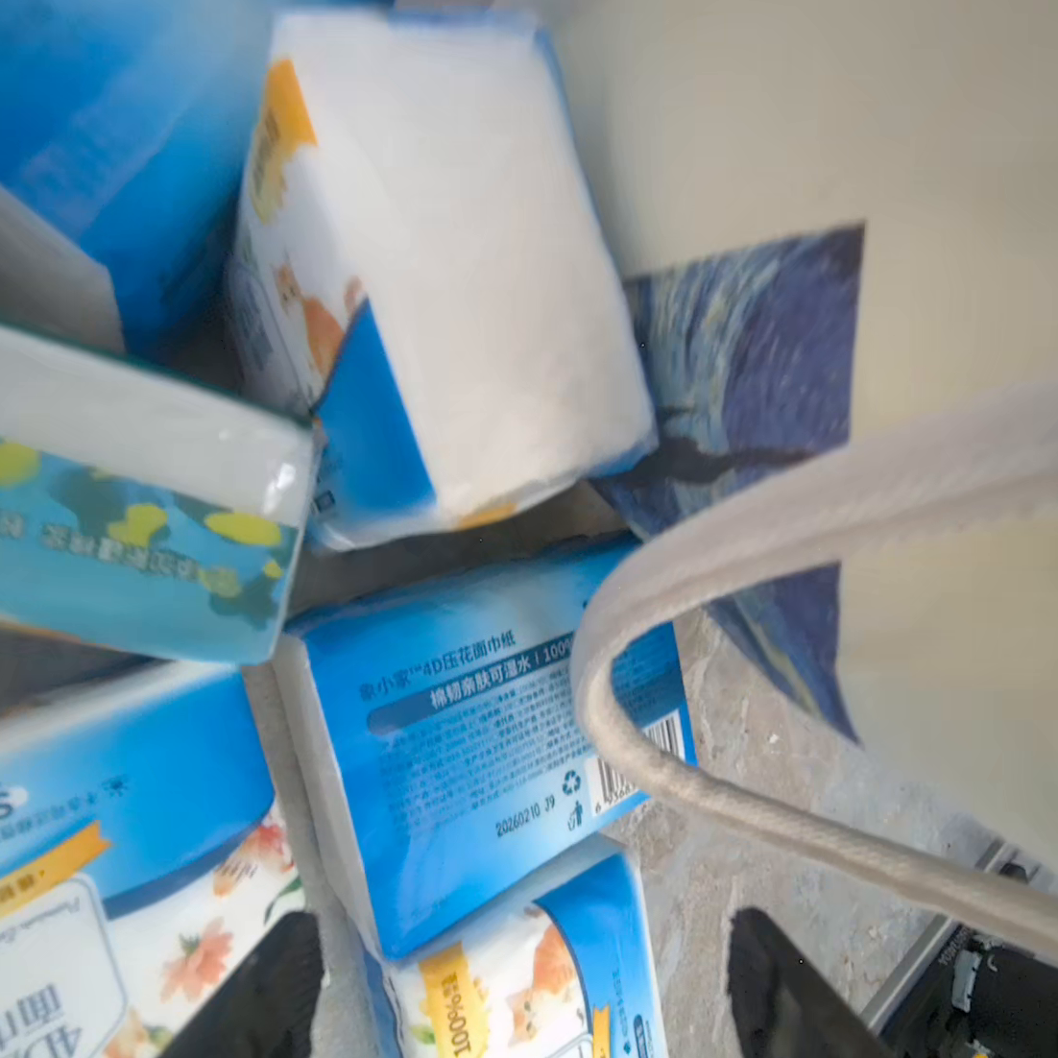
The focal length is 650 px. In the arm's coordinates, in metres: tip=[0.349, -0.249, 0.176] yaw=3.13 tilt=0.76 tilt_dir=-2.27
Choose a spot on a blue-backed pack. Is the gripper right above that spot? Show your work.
Blue-backed pack: at (461, 781)
Where the gripper would land: (351, 797)
Gap right in the image ~ 0.032 m
Gap up in the image ~ 0.000 m
Image right, in the arm's axes = (cos(yaw), sin(yaw)) = (cos(3.13), sin(3.13)) = (-1.000, 0.012)
Image up, in the arm's axes = (-sin(yaw), cos(yaw)) = (-0.012, -1.000)
Move = gap right * image right + gap up * image up = 0.032 * (-1.000, 0.012) + 0.000 * (-0.012, -1.000) = (-0.032, 0.000) m
New position = tip + move = (0.349, -0.249) + (-0.032, 0.000) = (0.317, -0.249) m
Length of the move = sqrt((-0.032)**2 + 0.000**2) = 0.032 m
Lined up (within 0.02 m)? 0.032 >= 0.02, so no
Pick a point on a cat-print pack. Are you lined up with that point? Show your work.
Cat-print pack: at (518, 1021)
Where the gripper would land: (351, 797)
Gap right in the image ~ 0.053 m
Gap up in the image ~ -0.070 m
Image right, in the arm's axes = (cos(yaw), sin(yaw)) = (cos(3.13), sin(3.13)) = (-1.000, 0.012)
Image up, in the arm's axes = (-sin(yaw), cos(yaw)) = (-0.012, -1.000)
Move = gap right * image right + gap up * image up = 0.053 * (-1.000, 0.012) + (-0.070) * (-0.012, -1.000) = (-0.052, 0.071) m
New position = tip + move = (0.349, -0.249) + (-0.052, 0.071) = (0.297, -0.178) m
Length of the move = sqrt((-0.052)**2 + 0.071**2) = 0.088 m
Lined up (within 0.02 m)? 0.088 >= 0.02, so no
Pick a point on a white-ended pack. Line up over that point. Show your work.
White-ended pack: at (429, 316)
Where the gripper would land: (351, 797)
Gap right in the image ~ -0.005 m (measured in the arm's xy plane; from this camera angle, the point appears right of the landing spot)
Gap up in the image ~ 0.099 m
Image right, in the arm's axes = (cos(yaw), sin(yaw)) = (cos(3.13), sin(3.13)) = (-1.000, 0.012)
Image up, in the arm's axes = (-sin(yaw), cos(yaw)) = (-0.012, -1.000)
Move = gap right * image right + gap up * image up = -0.005 * (-1.000, 0.012) + 0.099 * (-0.012, -1.000) = (0.004, -0.099) m
New position = tip + move = (0.349, -0.249) + (0.004, -0.099) = (0.353, -0.348) m
Length of the move = sqrt(0.004**2 + (-0.099)**2) = 0.099 m
Already lined up (within 0.02 m)? 0.099 >= 0.02, so no
